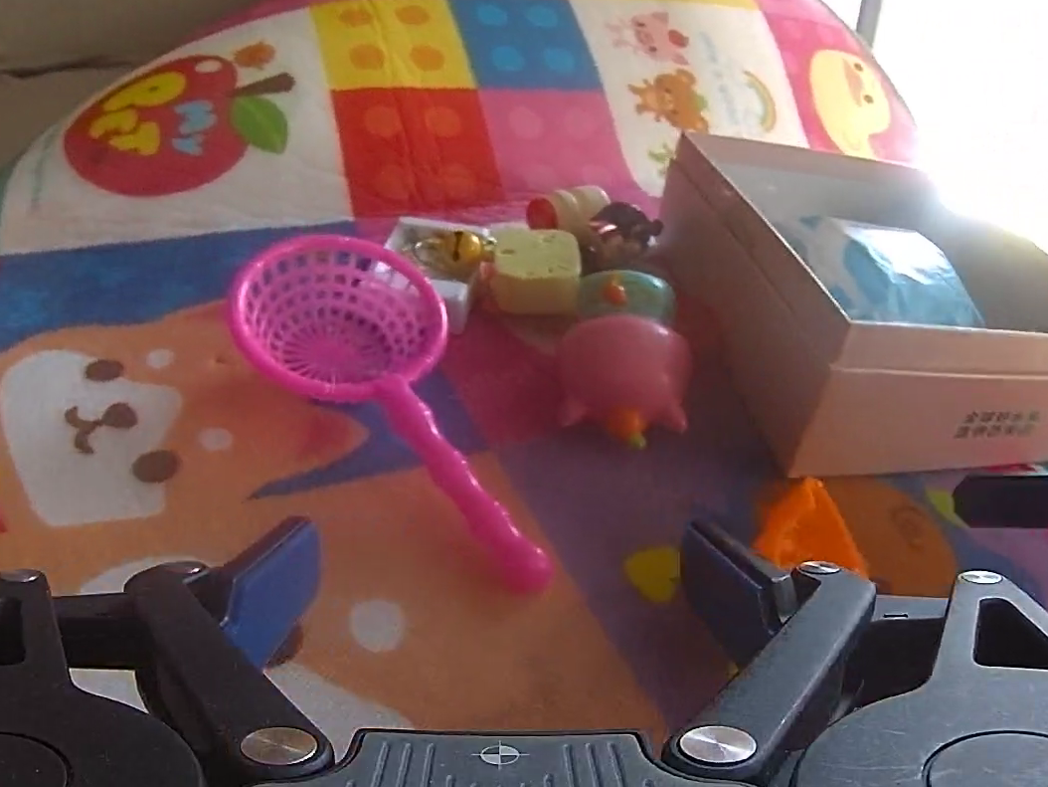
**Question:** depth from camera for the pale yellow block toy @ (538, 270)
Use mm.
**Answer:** 321 mm

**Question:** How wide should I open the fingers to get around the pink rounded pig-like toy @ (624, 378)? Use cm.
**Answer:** 5.0 cm

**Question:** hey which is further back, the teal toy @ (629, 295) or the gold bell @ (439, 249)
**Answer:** the gold bell

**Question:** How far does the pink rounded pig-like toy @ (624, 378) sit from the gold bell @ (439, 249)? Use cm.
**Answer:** 13.0 cm

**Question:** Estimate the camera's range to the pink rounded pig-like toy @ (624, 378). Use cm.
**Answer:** 26.2 cm

